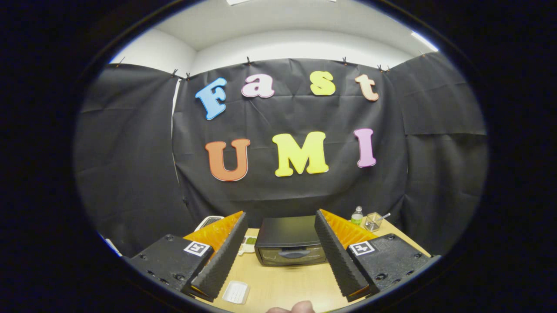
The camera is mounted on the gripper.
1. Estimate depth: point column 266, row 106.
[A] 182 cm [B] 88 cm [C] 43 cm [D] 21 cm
[B]
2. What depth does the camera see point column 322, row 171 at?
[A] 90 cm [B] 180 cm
[A]
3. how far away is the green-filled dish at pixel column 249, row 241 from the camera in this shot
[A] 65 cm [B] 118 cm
[A]
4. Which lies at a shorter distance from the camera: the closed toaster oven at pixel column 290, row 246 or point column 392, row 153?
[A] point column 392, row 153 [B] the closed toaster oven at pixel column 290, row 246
[B]
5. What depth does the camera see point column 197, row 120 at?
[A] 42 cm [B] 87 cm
[B]
